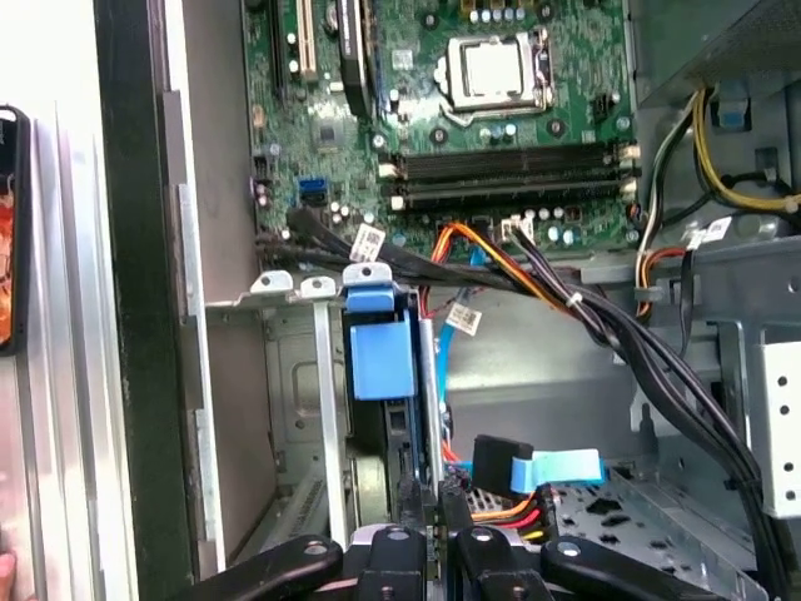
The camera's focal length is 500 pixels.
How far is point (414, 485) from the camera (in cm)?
16.7
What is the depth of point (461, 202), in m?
0.30
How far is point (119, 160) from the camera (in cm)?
16.1
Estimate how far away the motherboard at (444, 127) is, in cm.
32.4
